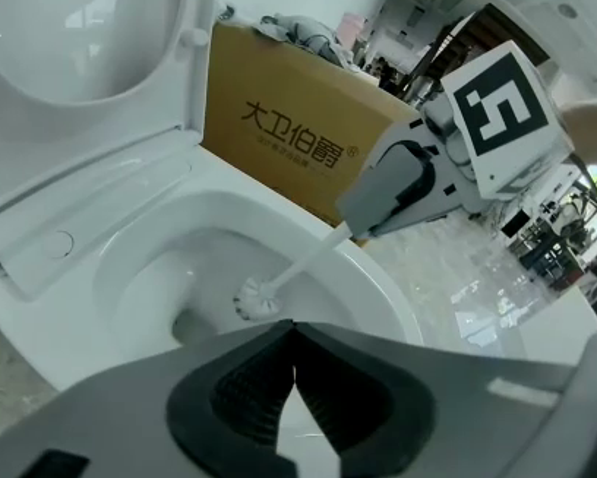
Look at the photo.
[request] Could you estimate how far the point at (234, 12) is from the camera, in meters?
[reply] 0.420 m.
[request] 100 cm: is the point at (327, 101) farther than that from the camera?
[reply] No.
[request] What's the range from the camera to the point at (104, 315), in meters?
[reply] 0.164 m.
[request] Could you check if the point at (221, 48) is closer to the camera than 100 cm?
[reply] Yes.
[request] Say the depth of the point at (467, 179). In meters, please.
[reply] 0.150 m.
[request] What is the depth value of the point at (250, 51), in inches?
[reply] 19.7 in.
